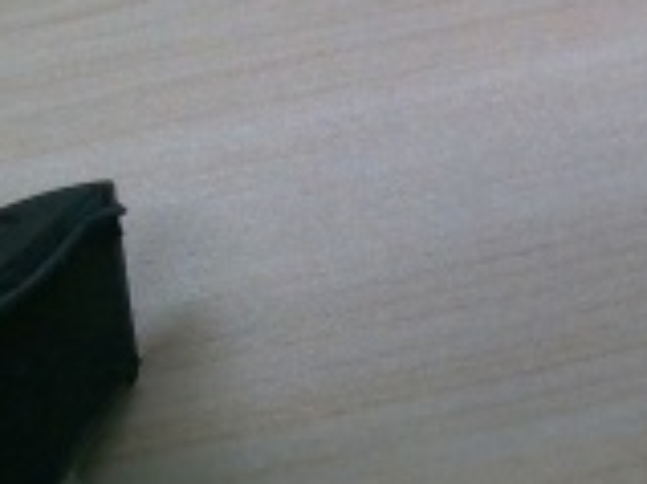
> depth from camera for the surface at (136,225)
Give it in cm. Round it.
about 11 cm
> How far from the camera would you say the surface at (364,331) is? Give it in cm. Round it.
about 10 cm
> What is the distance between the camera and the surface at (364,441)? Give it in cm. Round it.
about 10 cm
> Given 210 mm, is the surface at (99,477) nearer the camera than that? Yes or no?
yes
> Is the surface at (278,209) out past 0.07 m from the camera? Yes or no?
yes
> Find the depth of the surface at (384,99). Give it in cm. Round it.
about 11 cm
